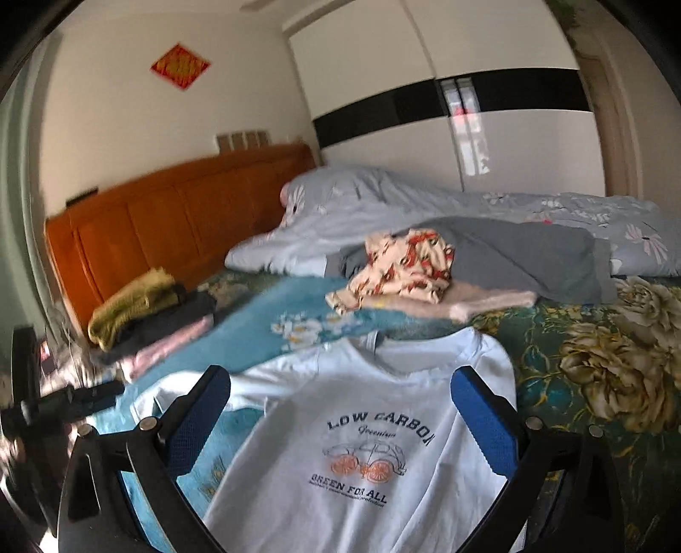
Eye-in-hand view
farther one between pixel 359,143 and pixel 341,410: Pixel 359,143
depth at pixel 191,272: 109.9 cm
Euclidean distance pixel 191,272 to pixel 341,410: 108.9 cm
camera distance pixel 213,149 minus pixel 335,282: 55.7 cm
pixel 200,96 z distance from camera: 112.2 cm
pixel 263,222 camera range: 141.3 cm
